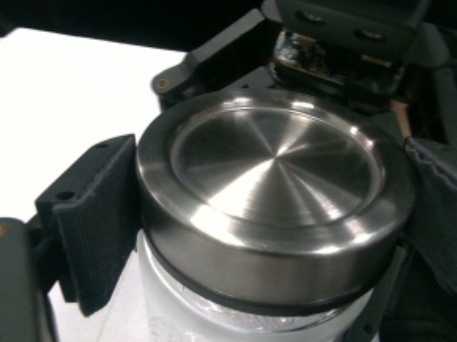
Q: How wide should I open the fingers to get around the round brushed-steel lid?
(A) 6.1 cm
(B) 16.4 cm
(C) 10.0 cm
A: (A) 6.1 cm
